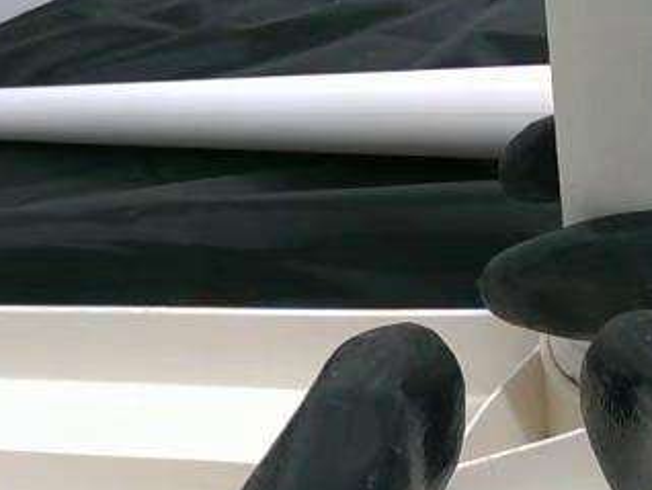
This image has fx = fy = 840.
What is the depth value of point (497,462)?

17.9 cm

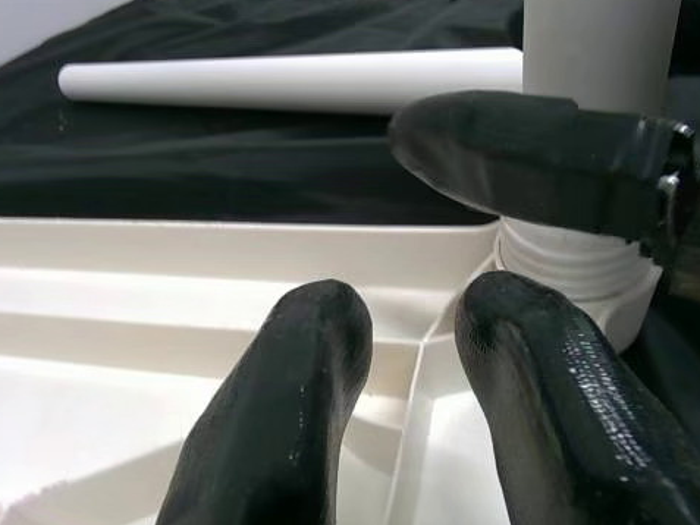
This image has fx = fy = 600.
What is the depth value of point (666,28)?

14.2 cm

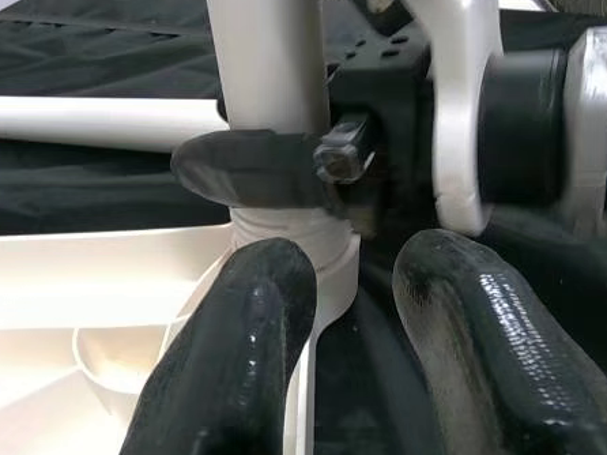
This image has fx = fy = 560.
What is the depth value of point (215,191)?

20.2 cm

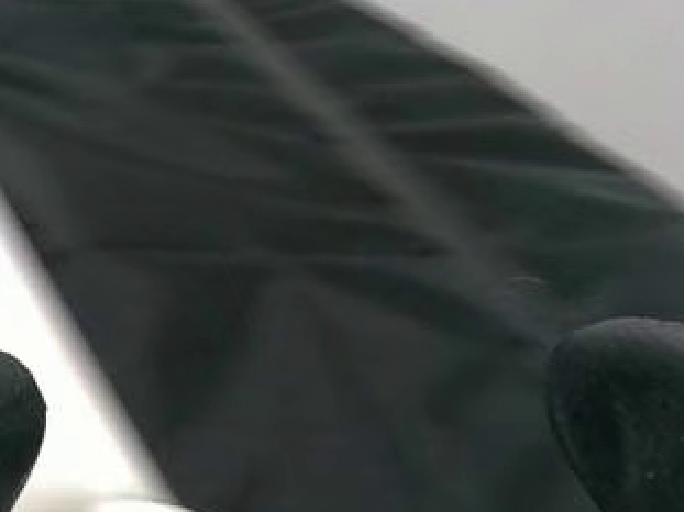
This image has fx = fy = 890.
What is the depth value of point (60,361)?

15.2 cm

